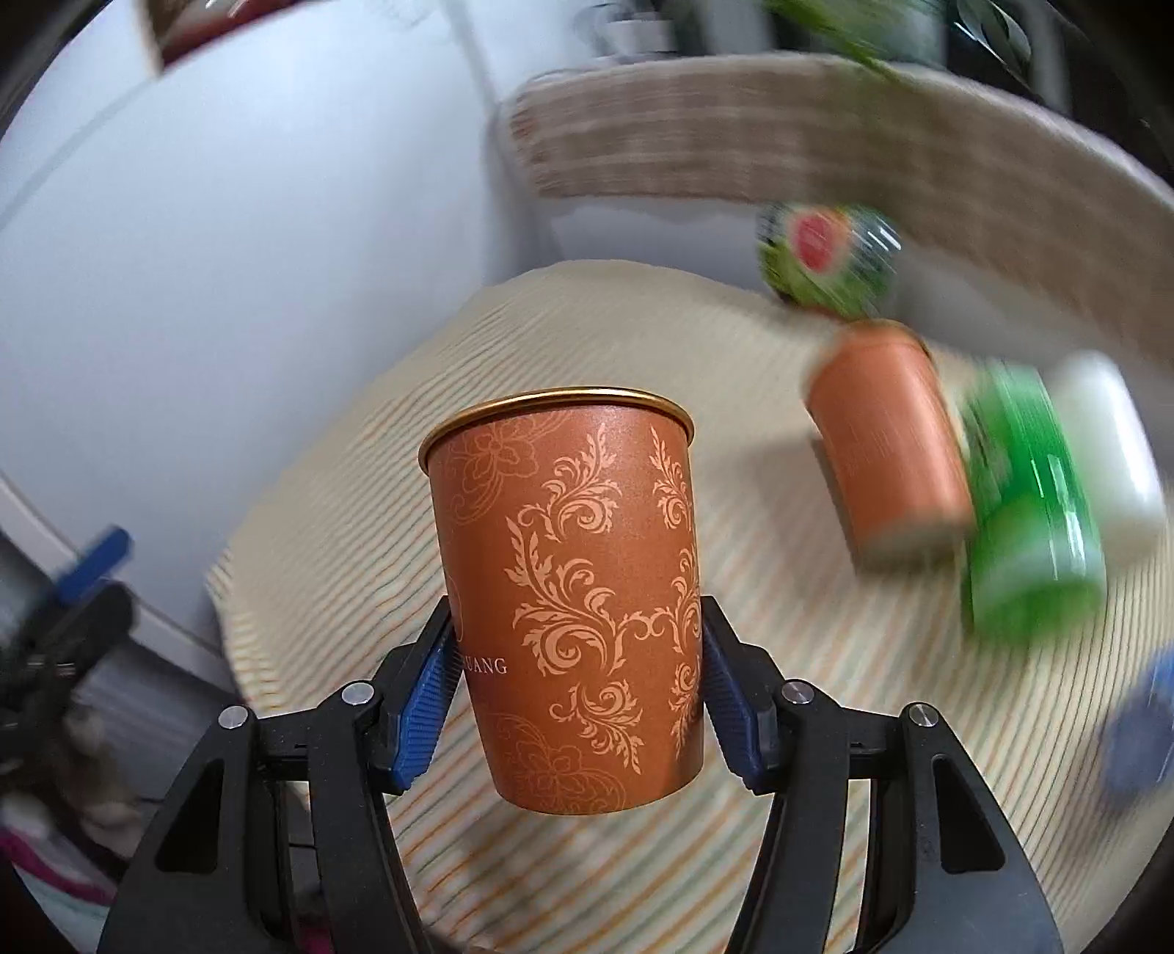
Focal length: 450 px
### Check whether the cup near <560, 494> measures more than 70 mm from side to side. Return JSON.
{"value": false}

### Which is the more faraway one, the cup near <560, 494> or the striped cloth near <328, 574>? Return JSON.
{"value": "striped cloth"}

